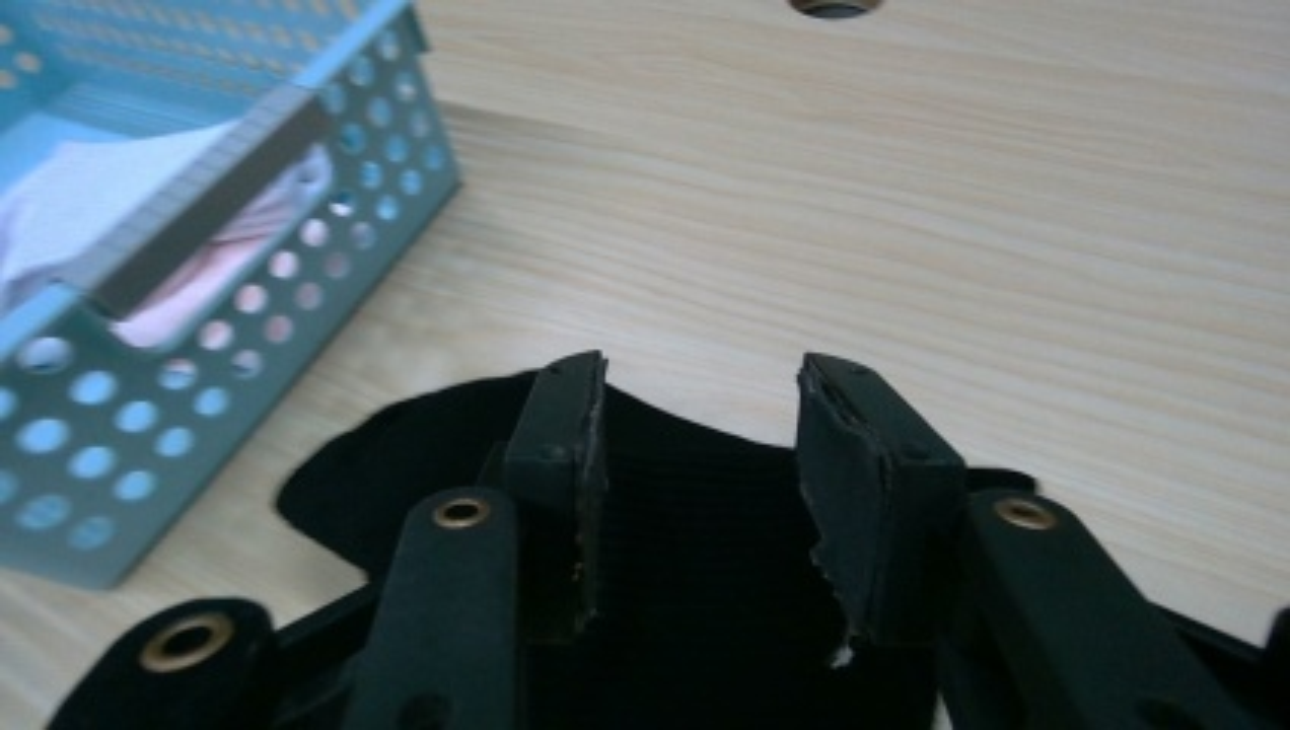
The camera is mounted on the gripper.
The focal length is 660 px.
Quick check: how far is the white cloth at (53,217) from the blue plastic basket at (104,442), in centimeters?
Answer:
14.1 cm or so.
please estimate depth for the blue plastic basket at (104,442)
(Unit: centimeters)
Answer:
Around 17.6 cm.
